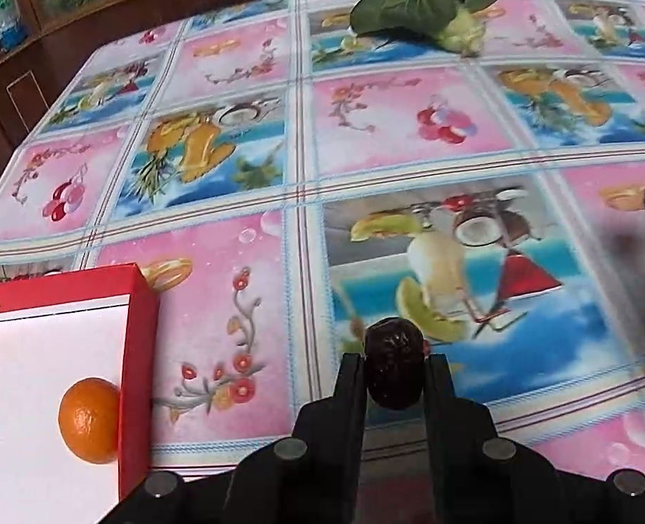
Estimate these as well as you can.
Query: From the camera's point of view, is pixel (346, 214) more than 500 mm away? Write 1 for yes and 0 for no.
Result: 0
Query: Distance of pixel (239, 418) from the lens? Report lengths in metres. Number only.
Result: 0.171
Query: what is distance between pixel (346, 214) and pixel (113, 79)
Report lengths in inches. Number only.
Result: 14.4
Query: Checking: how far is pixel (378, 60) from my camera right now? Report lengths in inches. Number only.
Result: 13.7
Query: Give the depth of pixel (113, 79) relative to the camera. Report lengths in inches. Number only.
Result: 16.5
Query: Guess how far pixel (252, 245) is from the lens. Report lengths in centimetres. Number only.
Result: 22.9
